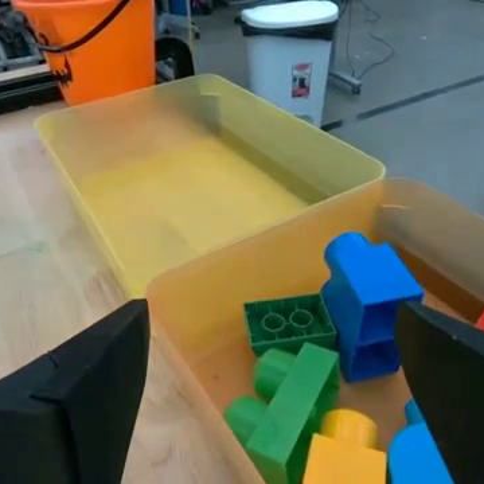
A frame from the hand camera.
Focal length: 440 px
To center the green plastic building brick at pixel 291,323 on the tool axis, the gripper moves 0.8 inches to the right and 2.9 inches down.
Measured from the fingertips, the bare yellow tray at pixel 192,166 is 13.5 inches away.
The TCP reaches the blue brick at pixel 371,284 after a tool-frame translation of 2.2 inches to the right, 1.5 inches down and 3.8 inches forward.
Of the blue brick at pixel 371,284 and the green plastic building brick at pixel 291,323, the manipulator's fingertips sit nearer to the blue brick.
